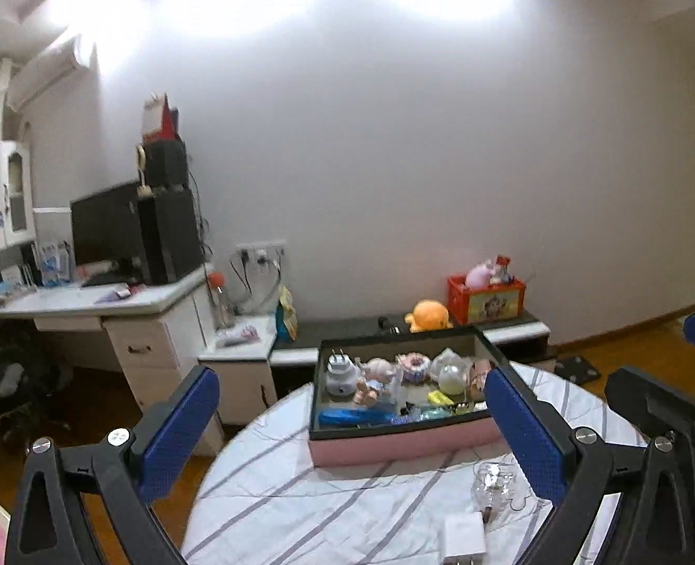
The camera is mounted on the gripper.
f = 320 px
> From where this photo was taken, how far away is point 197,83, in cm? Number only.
120.1
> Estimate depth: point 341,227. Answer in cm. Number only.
141.4
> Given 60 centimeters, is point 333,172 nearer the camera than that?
No.
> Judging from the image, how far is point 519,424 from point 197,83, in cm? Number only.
168.1
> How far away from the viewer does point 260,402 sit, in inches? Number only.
48.3
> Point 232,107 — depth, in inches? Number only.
49.0
